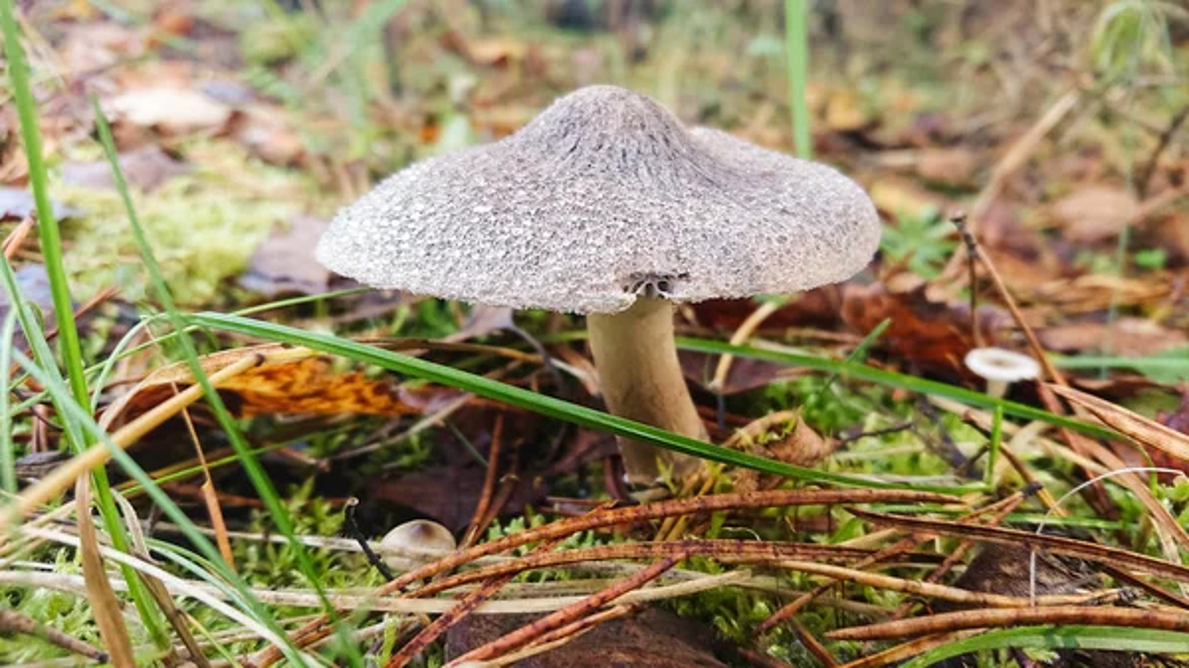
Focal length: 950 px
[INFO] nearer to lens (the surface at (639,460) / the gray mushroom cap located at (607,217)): The gray mushroom cap located at (607,217)
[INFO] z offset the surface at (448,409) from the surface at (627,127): 2.1 cm
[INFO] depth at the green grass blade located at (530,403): 9.6 cm
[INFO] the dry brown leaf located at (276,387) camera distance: 12.3 cm
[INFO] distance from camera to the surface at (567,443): 14.0 cm
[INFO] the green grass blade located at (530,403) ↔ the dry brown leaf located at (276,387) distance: 4.4 cm
